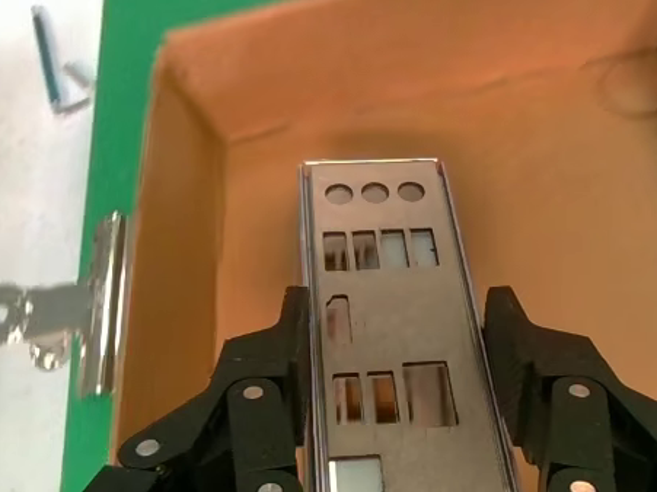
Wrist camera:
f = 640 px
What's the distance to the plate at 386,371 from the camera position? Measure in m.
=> 0.154 meters.
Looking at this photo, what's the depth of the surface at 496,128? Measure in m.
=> Maybe 0.239 meters.
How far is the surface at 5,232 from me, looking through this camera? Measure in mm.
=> The depth is 452 millimeters.
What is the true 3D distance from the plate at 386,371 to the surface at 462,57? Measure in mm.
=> 131 millimeters or so.
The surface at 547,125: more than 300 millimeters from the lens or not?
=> nope
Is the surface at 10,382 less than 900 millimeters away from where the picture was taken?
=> yep
